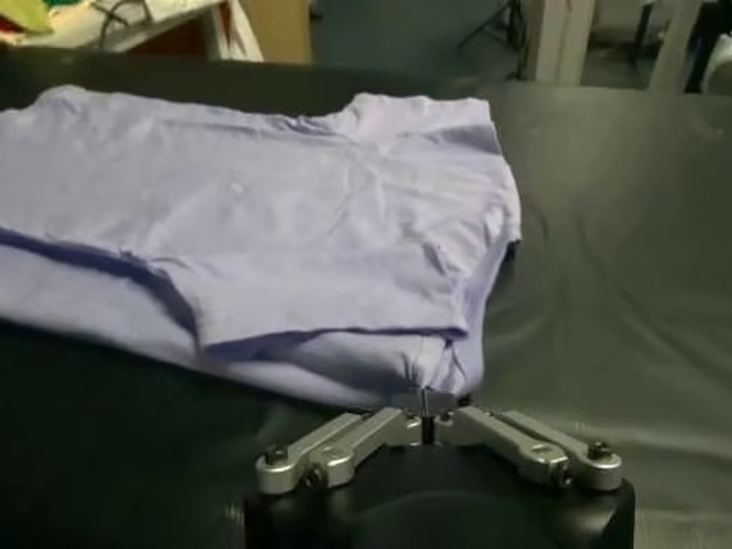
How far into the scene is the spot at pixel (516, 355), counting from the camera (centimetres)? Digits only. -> 27.8
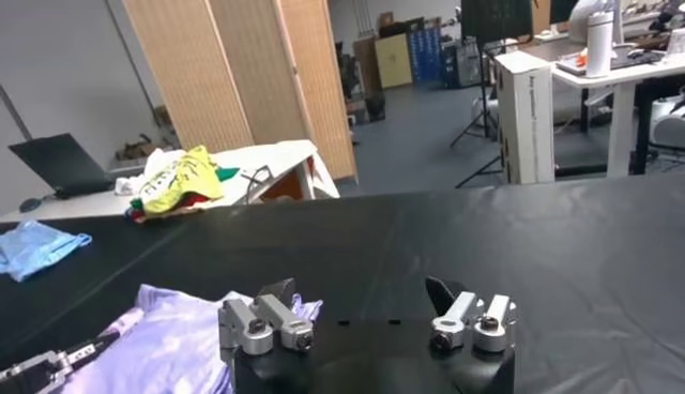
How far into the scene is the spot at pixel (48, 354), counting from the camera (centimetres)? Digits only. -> 36.9
